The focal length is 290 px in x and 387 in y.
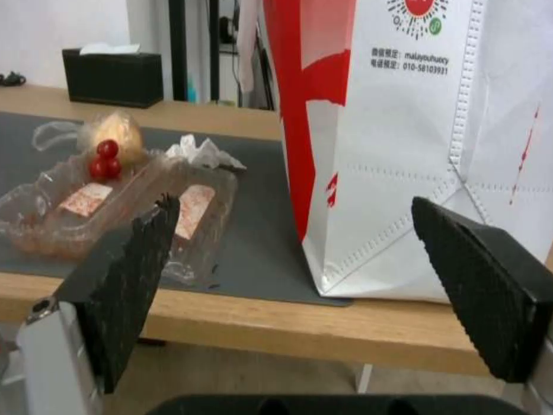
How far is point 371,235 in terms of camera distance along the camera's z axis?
0.24 meters

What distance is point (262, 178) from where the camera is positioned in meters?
0.47

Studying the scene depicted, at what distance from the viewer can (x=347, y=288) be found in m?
0.26

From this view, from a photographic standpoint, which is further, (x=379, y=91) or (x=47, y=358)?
(x=379, y=91)

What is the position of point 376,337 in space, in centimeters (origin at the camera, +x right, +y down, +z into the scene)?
(8.5, 8.2, 24.4)

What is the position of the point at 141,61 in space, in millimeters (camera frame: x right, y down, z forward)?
(-344, -278, 731)

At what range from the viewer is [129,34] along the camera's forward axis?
848 millimetres

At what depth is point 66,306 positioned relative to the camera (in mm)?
74

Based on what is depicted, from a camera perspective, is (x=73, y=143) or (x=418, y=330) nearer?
(x=418, y=330)

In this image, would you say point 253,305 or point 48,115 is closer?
point 253,305

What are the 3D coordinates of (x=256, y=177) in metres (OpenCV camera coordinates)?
(-0.032, -0.037, 0.468)

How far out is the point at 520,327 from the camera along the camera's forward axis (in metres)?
0.07

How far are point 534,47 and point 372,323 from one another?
0.19m

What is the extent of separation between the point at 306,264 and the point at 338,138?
0.407 feet

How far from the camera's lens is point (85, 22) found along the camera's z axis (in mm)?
833

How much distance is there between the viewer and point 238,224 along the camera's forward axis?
358mm

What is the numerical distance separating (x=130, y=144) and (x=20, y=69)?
2.455ft

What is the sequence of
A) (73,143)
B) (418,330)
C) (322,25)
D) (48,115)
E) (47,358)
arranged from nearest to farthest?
1. (47,358)
2. (322,25)
3. (418,330)
4. (73,143)
5. (48,115)

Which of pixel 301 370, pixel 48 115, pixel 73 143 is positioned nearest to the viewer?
pixel 73 143

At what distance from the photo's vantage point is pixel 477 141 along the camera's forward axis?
0.721ft

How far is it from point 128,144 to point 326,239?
359 mm

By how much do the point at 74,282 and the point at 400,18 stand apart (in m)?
0.21

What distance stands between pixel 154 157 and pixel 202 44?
1.09 meters
